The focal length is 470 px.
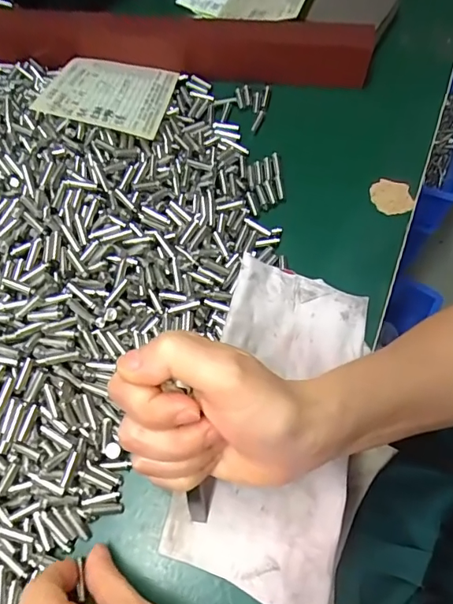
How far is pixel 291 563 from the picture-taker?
246 millimetres

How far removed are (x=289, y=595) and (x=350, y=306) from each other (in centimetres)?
16.7

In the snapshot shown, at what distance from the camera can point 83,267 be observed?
284mm

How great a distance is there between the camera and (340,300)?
0.305 m

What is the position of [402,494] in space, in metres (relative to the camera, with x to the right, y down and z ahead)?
(0.138, 0.151, 0.376)

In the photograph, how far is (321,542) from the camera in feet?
0.821

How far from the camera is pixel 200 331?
303mm

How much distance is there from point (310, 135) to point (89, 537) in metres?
0.381

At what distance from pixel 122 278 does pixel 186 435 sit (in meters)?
0.124

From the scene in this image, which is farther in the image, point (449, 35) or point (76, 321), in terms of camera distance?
point (449, 35)

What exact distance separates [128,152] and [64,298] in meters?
0.120

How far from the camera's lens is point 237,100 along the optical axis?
394 mm

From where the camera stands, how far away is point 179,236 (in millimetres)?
314

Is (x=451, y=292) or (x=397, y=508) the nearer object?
(x=397, y=508)

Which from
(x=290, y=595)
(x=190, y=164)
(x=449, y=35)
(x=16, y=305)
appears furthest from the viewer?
(x=449, y=35)

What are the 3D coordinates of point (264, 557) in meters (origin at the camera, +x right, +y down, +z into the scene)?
(0.020, 0.135, 0.248)

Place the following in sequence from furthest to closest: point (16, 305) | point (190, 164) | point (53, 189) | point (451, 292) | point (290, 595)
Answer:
point (451, 292) → point (190, 164) → point (53, 189) → point (16, 305) → point (290, 595)

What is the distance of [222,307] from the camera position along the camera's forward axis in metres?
0.303

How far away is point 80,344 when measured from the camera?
10.89 inches

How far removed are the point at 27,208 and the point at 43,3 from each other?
24.7 centimetres

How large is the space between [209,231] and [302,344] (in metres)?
0.097

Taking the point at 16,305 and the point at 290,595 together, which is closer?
the point at 290,595

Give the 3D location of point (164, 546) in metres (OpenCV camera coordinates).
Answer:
(-0.034, 0.132, 0.250)
